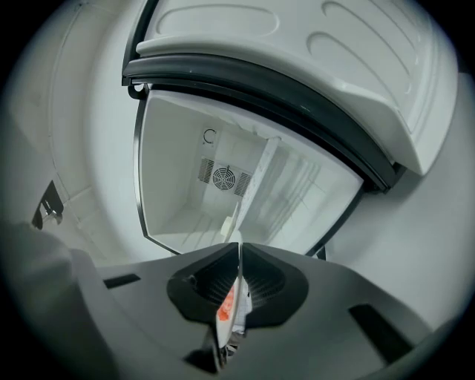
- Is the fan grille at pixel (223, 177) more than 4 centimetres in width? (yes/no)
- yes
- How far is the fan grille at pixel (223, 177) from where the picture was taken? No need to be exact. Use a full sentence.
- In this image, the depth of the fan grille at pixel (223, 177) is roughly 39 centimetres.
